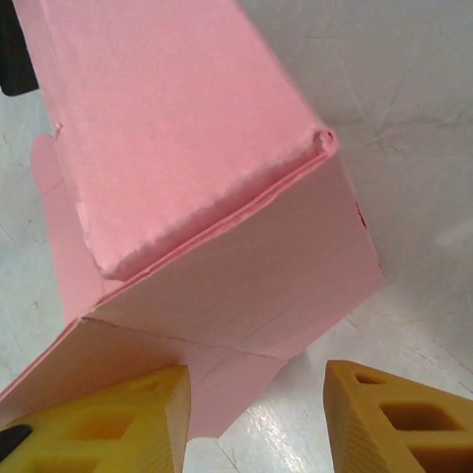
In my own camera frame, to point at the pink box at [211, 245] I have to go up.
The TCP must translate sideways to align with the pink box at [211, 245], by 0.7 centimeters to the left.
